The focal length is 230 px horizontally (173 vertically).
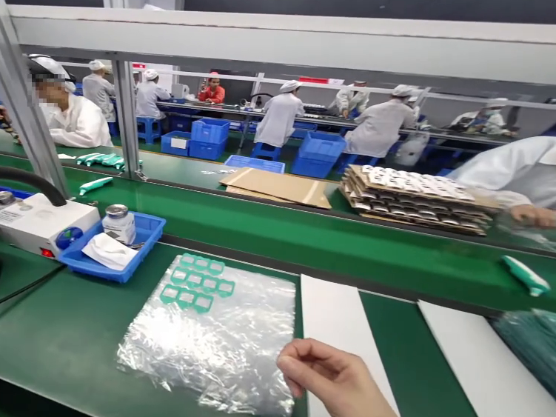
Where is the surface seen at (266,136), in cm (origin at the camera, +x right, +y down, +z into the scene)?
(-16.5, -126.9, 326.7)

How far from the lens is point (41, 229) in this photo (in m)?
0.298

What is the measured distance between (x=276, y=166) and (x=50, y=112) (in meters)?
1.470

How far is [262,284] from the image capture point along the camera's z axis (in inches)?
17.47

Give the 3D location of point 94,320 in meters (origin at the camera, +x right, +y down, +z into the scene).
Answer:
(-0.281, 0.240, 0.287)

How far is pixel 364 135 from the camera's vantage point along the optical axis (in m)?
3.268

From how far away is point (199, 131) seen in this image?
2782mm

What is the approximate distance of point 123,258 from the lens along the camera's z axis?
0.392 meters

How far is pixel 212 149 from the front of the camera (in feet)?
10.085

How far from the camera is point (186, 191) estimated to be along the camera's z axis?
79.3 cm

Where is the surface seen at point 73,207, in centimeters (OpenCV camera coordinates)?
(-40.6, -0.6, 37.0)

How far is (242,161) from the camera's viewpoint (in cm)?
181.0

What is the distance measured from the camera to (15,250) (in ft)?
1.090

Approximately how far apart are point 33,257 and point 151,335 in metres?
0.341

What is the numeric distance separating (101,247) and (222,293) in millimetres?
268
